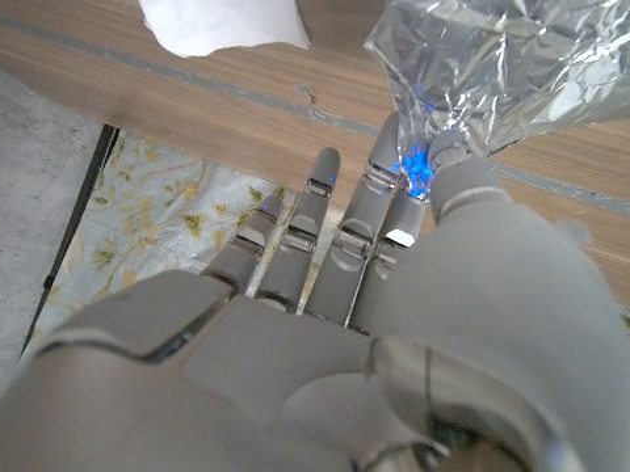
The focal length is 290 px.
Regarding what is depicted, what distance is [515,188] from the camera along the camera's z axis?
26.9 cm

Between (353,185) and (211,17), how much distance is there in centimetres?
25.3

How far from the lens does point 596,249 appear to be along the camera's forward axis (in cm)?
30.7

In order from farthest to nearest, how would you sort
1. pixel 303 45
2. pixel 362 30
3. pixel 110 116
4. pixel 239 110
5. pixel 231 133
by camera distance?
pixel 110 116, pixel 231 133, pixel 239 110, pixel 303 45, pixel 362 30

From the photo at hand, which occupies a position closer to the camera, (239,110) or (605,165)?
(605,165)

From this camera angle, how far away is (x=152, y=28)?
0.226 metres

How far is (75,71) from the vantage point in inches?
17.90

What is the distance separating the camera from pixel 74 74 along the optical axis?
46.6cm

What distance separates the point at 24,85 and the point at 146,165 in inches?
9.75

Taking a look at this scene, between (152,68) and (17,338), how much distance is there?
75.2 cm

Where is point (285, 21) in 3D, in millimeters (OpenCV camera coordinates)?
(-18, -131, 201)

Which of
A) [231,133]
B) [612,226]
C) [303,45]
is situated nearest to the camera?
[303,45]

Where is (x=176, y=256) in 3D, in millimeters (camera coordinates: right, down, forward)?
(-264, 38, 590)

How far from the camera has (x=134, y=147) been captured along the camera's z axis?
2.177ft

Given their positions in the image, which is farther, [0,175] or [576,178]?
[0,175]

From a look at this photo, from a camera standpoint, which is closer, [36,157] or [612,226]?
[612,226]

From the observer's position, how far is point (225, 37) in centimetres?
23.5

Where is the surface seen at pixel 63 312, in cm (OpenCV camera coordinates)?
(-49.0, 14.1, 61.8)

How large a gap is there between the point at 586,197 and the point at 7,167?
0.945 m

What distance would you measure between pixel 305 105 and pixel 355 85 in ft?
0.230

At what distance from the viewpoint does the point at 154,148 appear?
2.140 feet

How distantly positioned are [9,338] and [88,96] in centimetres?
57.0

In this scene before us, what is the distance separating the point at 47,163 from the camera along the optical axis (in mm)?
701
